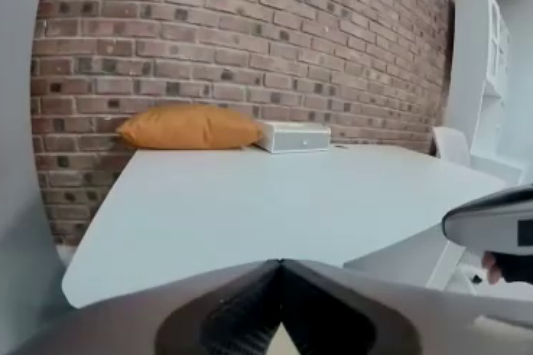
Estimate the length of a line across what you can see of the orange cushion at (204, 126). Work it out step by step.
Physical span ≈ 35.7 cm
Opposite edges: (120, 126), (259, 126)
Span in the image = 259 - 120 = 139 px
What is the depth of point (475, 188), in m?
0.55
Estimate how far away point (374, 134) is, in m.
1.14
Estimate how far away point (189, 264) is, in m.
0.19
